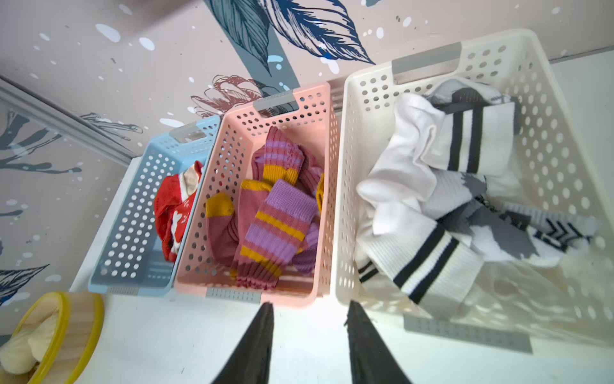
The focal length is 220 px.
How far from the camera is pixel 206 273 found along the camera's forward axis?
0.332 metres

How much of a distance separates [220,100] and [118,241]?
1.082 feet

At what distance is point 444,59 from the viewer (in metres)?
0.272

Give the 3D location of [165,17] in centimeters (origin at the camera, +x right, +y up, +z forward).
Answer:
(-23.1, 26.2, 34.9)

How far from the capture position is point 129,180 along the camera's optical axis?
0.617m

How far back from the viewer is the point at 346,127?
0.292 m

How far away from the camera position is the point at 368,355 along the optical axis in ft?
0.209

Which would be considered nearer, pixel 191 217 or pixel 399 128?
pixel 399 128

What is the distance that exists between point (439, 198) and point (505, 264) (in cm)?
8.9

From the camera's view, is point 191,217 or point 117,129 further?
point 117,129

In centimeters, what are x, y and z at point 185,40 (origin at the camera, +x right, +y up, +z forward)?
(-21.5, 24.6, 37.8)

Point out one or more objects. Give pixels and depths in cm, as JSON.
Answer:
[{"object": "white perforated basket", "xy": [547, 133], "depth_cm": 20.2}]

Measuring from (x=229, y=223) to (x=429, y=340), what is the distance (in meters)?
0.316

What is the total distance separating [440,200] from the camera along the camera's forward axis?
23.5 cm

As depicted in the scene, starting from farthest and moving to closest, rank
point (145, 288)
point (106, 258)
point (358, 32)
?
point (106, 258), point (358, 32), point (145, 288)

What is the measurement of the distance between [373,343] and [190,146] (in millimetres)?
524

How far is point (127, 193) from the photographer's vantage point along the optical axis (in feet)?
1.410

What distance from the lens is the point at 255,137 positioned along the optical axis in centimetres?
45.1
